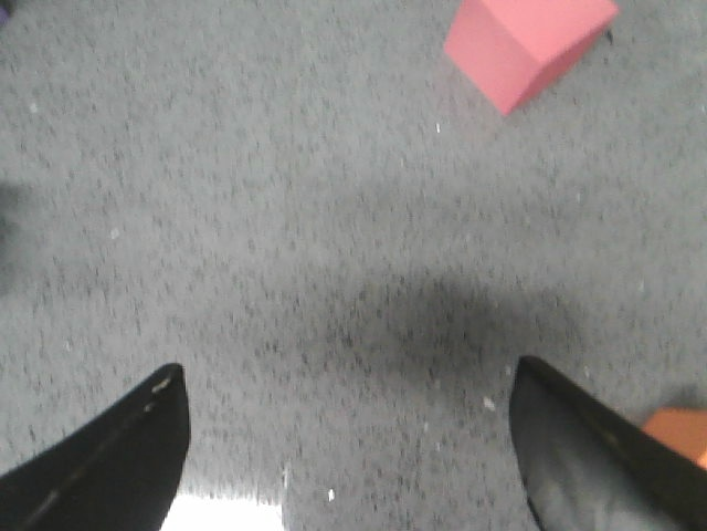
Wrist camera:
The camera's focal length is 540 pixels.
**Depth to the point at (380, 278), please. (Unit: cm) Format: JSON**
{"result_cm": 31.9}

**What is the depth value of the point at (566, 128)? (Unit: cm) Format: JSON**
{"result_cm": 35.0}

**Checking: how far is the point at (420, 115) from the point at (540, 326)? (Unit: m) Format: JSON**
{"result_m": 0.148}

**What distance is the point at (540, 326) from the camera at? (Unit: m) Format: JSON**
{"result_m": 0.319}

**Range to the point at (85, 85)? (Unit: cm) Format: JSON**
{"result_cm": 33.2}

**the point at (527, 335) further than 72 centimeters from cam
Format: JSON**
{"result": false}

